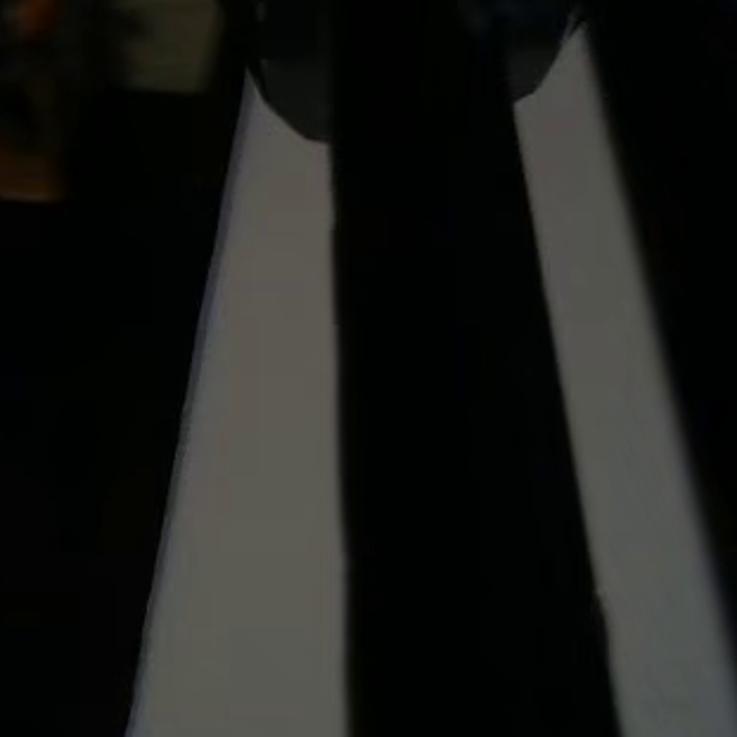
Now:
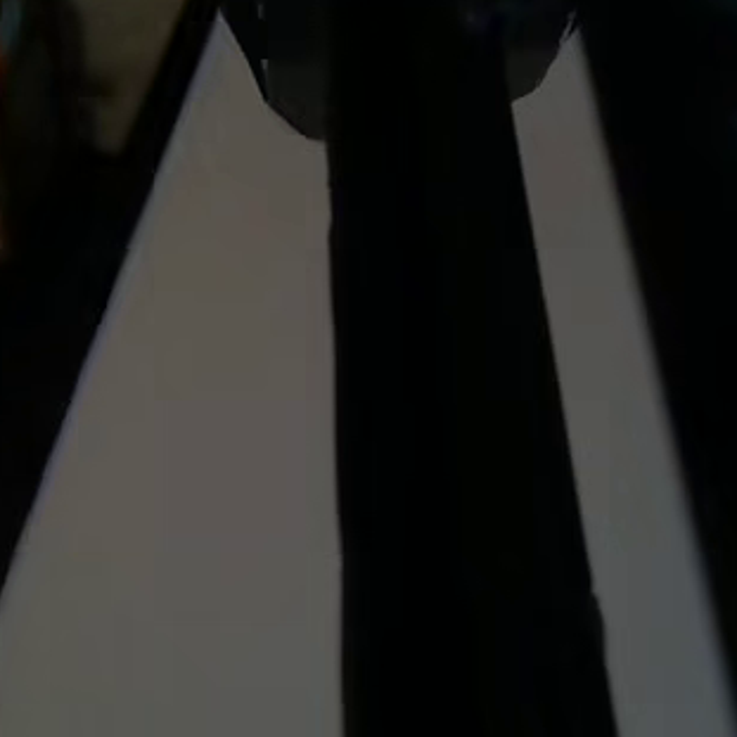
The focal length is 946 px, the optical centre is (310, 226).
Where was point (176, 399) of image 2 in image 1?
[310, 312]
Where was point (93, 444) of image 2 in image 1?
[233, 361]
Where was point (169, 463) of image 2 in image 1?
[315, 373]
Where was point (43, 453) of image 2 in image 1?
[184, 373]
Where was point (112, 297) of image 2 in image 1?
[225, 219]
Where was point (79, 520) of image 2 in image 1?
[232, 434]
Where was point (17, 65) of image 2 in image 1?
[63, 4]
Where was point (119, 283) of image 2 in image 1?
[229, 204]
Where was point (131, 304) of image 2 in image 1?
[246, 224]
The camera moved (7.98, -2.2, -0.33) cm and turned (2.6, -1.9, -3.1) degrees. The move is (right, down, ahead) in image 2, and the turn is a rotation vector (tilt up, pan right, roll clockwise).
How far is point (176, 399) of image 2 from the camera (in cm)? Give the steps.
Same point in image 1: (310, 312)
Lens distortion: small
Without the rotation = (310, 312) rotated by (-2.6, 1.9, 3.1) degrees = (336, 356)
Parallax in x = 336 − 176 = 160 px
Pixels from centre = 336 − 310 = 26 px
Depth = (focal length × move right − pixels from centre × move ahead) / parallax = (946 × 7.98 − 26 × (-0.33)) / 160 = (7549.08 − (-8.58)) / 160 = 7557.66 / 160 = 47.2 cm
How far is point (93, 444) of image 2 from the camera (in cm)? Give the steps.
Same point in image 1: (233, 361)
Lens distortion: small
Without the rotation = (233, 361) rotated by (-2.6, 1.9, 3.1) degrees = (256, 401)
Parallax in x = 256 − 93 = 163 px
Pixels from centre = 256 − 310 = -54 px
Depth = (focal length × move right − pixels from centre × move ahead) / parallax = (946 × 7.98 − (-54) × (-0.33)) / 163 = (7549.08 − 17.82) / 163 = 7531.26 / 163 = 46.2 cm
